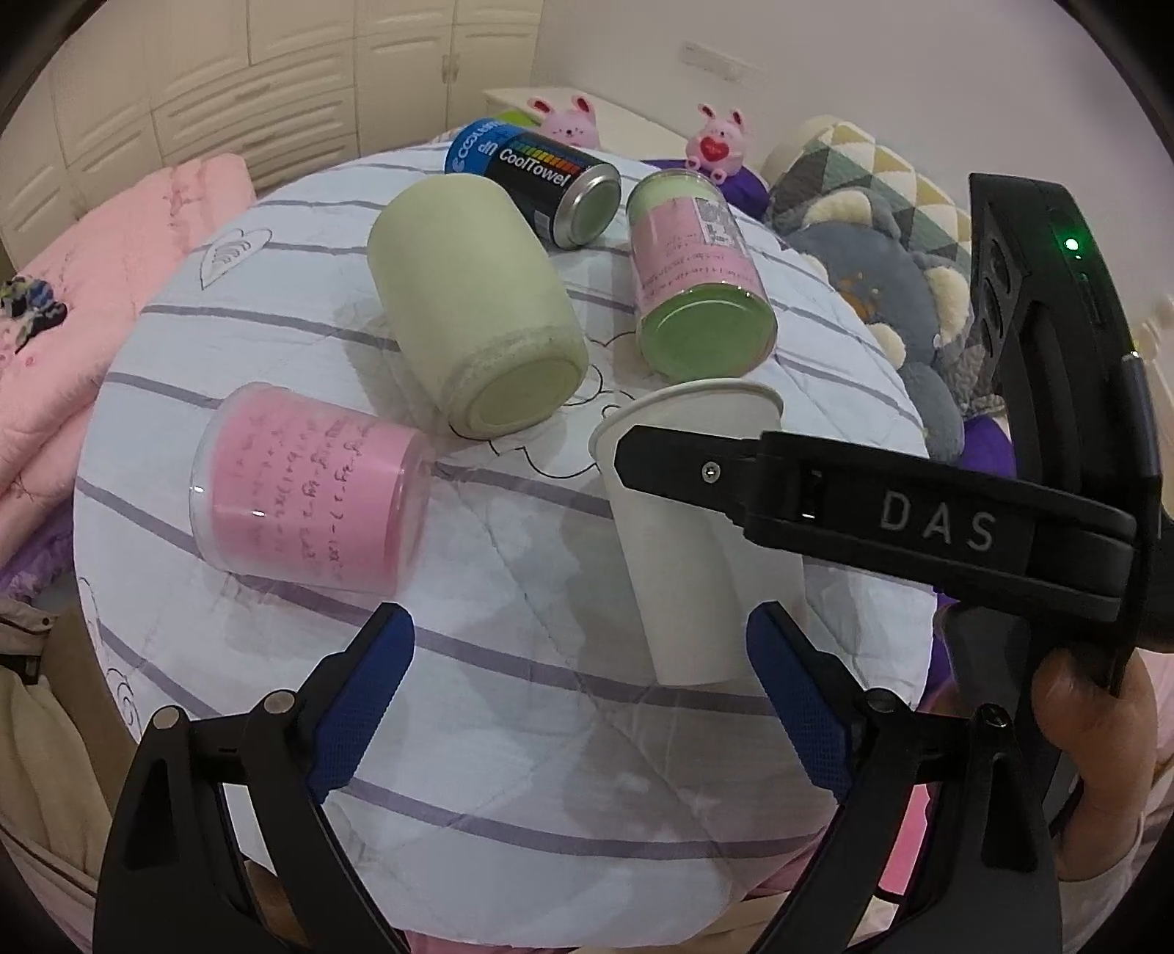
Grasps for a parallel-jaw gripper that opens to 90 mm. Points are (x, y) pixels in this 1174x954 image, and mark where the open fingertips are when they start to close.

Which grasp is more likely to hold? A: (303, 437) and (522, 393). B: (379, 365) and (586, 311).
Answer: B

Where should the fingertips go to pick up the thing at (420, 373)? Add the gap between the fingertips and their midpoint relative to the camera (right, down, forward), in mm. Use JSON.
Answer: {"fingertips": [[372, 322], [554, 258]], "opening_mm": 88, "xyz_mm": [-45, -83, 174]}

